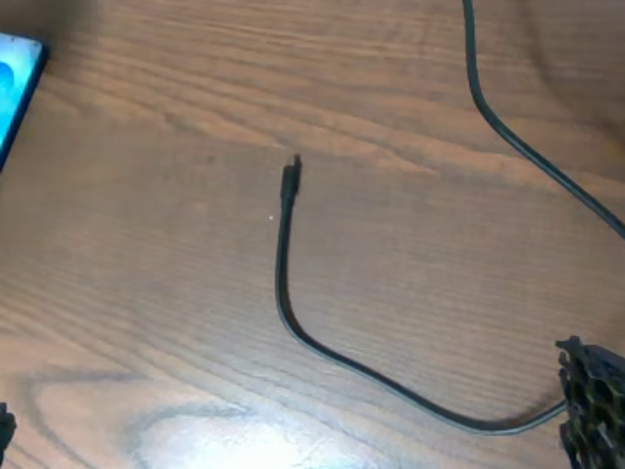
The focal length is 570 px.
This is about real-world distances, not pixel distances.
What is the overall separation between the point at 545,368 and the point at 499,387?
0.028m

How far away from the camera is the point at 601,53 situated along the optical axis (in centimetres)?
37.0

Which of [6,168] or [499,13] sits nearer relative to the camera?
[499,13]

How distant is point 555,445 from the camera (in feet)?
1.112

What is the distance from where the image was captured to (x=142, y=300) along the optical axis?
40.8 cm

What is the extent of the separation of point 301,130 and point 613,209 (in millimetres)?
202

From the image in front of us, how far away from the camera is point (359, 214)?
1.262ft

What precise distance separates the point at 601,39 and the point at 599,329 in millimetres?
182

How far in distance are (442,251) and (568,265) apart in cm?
7.2

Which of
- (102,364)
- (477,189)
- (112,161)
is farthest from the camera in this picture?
(112,161)

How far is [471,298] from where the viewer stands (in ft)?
1.186

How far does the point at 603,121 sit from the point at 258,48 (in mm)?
238

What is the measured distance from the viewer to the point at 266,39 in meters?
0.422

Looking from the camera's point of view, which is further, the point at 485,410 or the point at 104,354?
the point at 104,354

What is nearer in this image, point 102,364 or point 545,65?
point 545,65

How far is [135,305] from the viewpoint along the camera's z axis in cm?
40.9

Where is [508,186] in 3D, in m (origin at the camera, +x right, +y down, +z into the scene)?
(0.122, -0.031, 0.368)

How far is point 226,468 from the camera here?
37.6 centimetres

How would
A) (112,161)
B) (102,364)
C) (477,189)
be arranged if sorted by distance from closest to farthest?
(477,189), (102,364), (112,161)

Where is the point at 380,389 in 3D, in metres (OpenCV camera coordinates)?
(0.041, 0.096, 0.364)

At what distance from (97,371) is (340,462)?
0.184 metres

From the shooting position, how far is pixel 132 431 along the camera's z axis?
1.291ft

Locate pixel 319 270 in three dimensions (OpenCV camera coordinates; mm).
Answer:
(4, 24, 384)
